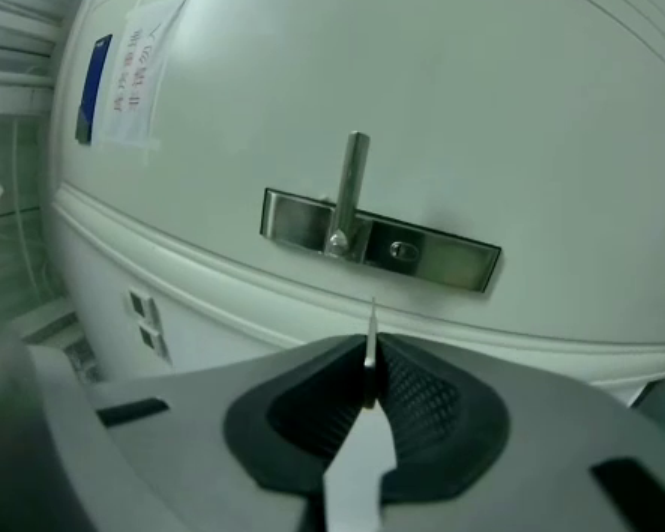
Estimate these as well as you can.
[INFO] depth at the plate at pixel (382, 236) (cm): 29
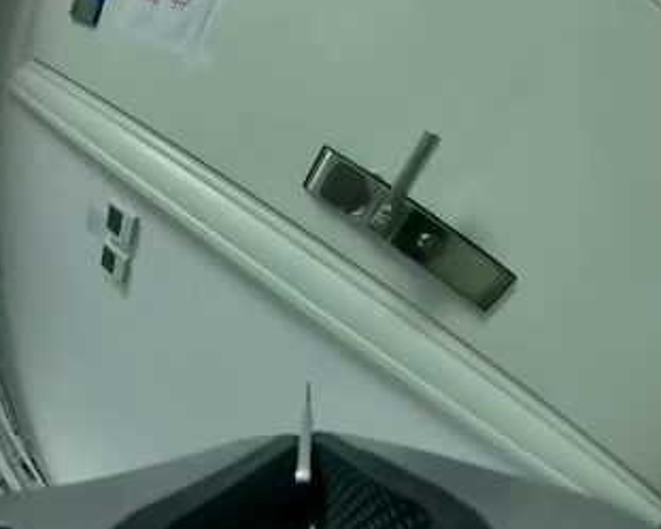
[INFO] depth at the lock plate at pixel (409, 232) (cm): 46
